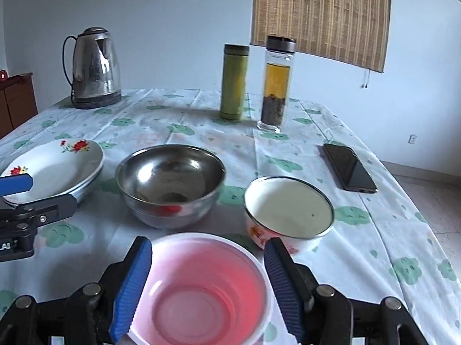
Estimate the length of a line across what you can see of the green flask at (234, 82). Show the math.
True size ≈ 5.9 cm
Edges: (221, 81), (246, 83)
Size in pixels = √((246 - 221)² + (83 - 81)²) = 25 px
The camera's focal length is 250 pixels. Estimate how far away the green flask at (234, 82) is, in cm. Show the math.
Distance from the camera = focal length × true size / size in pixels = 250 × 5.9 / 25 = 59.0 cm
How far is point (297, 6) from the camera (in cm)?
142.1
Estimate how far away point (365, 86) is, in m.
1.627
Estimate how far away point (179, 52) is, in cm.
171.3
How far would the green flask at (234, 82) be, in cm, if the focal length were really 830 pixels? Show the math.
Distance from the camera = focal length × true size / size in pixels = 830 × 5.9 / 25 = 195.9 cm
